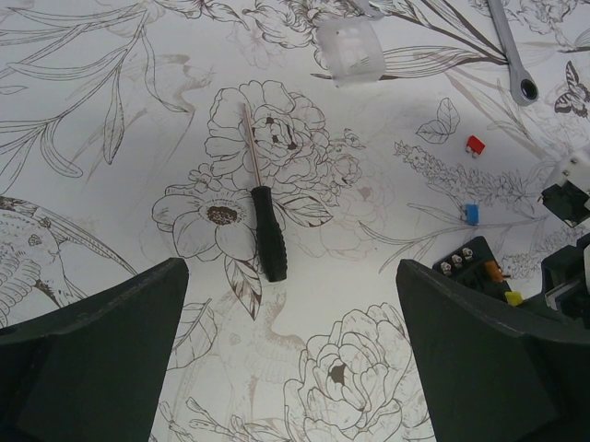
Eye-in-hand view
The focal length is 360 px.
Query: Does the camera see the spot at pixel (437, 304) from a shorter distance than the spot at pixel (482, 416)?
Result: Nope.
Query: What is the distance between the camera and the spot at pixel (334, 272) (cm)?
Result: 29.9
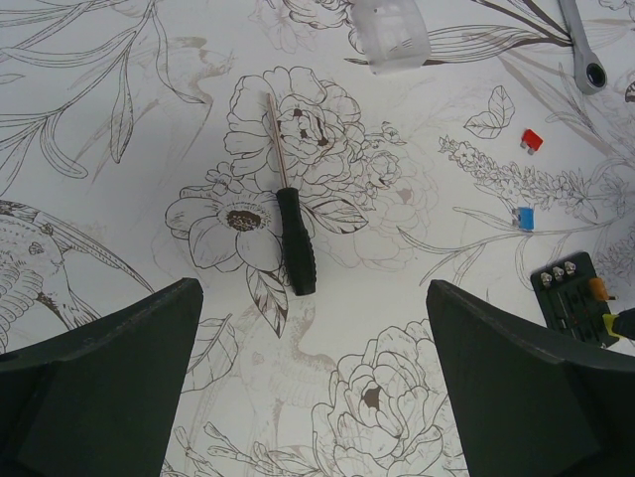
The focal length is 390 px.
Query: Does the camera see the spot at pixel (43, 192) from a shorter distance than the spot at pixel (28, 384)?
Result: Nope.
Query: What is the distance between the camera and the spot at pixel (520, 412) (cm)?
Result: 8.1
